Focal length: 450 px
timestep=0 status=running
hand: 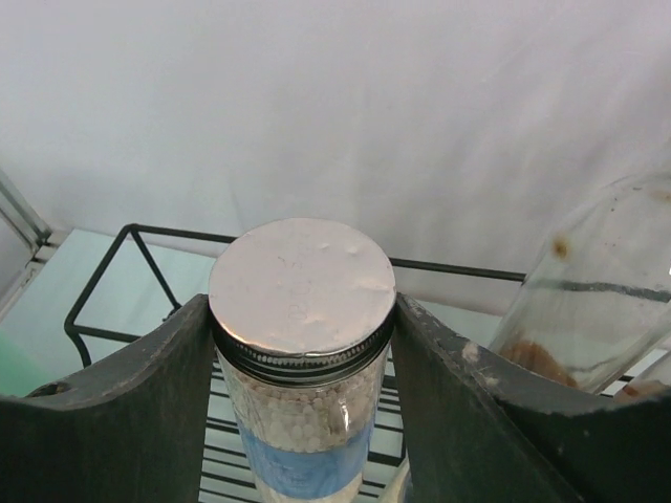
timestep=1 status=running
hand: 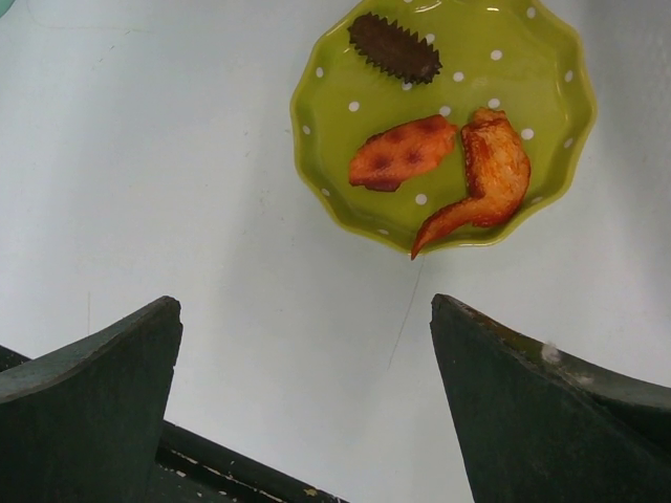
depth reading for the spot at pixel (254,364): 0.333 m.
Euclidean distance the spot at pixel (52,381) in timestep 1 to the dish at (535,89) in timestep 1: 0.318 m.
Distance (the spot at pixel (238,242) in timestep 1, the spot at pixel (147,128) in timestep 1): 0.136 m.
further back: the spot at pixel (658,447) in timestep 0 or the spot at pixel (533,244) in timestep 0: The spot at pixel (533,244) in timestep 0.
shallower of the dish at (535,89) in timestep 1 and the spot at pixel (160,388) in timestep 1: The spot at pixel (160,388) in timestep 1.
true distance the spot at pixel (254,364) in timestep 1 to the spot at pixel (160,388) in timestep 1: 0.212 m.
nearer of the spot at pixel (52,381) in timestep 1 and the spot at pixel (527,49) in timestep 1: The spot at pixel (52,381) in timestep 1.
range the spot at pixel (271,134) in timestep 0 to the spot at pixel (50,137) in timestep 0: 0.271 m.
